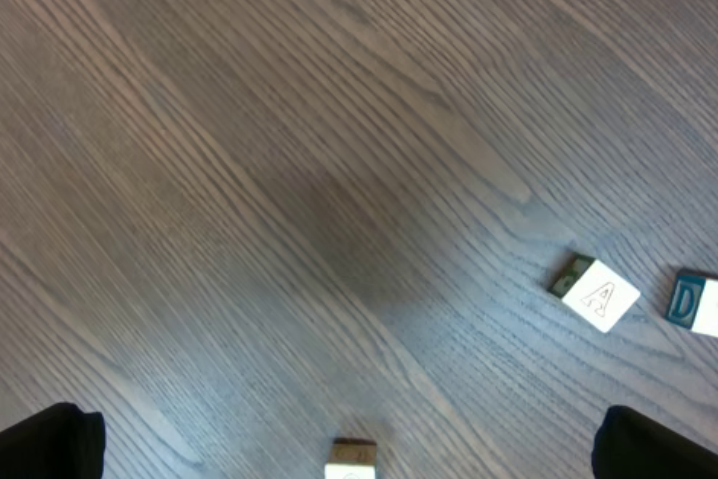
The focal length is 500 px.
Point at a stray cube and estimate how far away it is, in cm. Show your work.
Pixel: (349, 469)
Endpoints: (325, 477), (374, 477)
Apparent size = 374 - 325 = 49 px
Real size ~ 3.0 cm
Distance = focal length * real size / apparent size = 500 * 3.0 / 49 = 30.6 cm
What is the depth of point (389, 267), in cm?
31.4
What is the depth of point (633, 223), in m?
0.29
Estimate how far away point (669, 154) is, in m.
0.28
